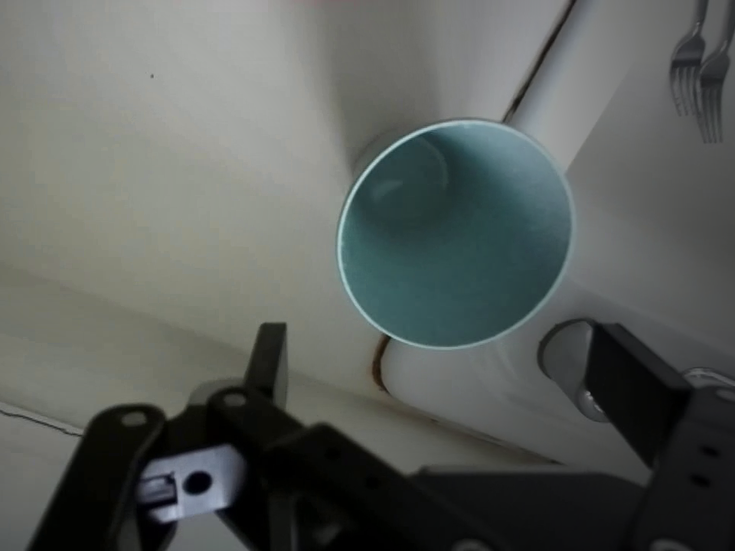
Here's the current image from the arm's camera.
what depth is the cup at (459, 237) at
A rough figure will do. 0.29 metres
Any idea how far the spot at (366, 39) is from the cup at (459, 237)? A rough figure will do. 0.11 metres
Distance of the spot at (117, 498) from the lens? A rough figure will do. 0.08 metres
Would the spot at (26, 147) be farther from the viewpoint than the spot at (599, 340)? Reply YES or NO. YES
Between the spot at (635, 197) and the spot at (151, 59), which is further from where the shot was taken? the spot at (635, 197)
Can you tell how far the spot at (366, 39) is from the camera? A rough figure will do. 0.29 metres
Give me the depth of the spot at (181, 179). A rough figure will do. 0.31 metres
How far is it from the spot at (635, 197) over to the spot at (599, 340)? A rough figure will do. 0.22 metres
